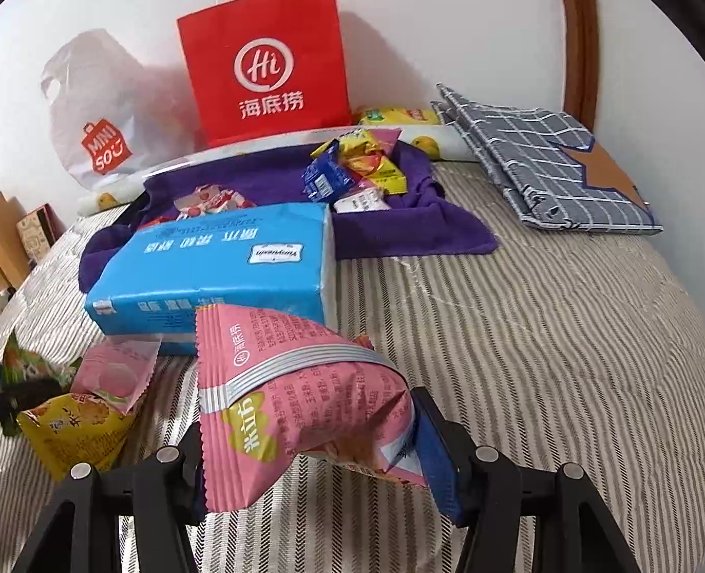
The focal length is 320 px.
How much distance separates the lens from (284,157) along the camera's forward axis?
0.376m

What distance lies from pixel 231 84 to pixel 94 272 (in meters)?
0.320

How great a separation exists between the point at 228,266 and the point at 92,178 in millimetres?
481

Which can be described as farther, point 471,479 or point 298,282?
point 298,282

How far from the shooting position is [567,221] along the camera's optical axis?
248 mm

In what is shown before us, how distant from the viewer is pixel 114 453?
4.59 inches

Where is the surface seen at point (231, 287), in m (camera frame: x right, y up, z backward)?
(-0.057, 0.000, -0.142)

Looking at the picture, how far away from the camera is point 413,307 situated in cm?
20.3

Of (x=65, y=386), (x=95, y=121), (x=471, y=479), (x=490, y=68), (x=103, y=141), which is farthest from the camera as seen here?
(x=490, y=68)

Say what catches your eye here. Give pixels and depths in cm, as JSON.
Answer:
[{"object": "folded checked cloth", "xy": [548, 160], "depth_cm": 33.5}, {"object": "puffy pink snack bag", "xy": [301, 396], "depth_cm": 7.6}]

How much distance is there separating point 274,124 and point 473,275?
35.7 cm

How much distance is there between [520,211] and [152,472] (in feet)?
1.123

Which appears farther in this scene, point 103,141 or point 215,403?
point 103,141

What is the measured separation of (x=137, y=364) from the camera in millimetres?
146

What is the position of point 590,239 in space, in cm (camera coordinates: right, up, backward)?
(25.2, 5.4, -26.2)

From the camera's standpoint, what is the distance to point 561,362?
0.528 feet

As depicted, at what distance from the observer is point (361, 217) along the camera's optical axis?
0.223m

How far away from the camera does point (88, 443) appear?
0.101m
